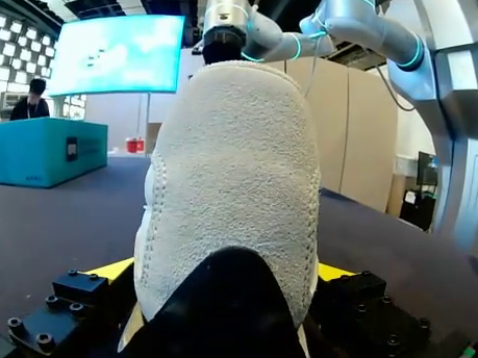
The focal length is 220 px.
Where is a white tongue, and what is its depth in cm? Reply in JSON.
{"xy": [233, 176], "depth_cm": 5.5}
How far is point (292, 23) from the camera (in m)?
4.057
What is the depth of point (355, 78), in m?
2.047
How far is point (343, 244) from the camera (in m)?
0.217
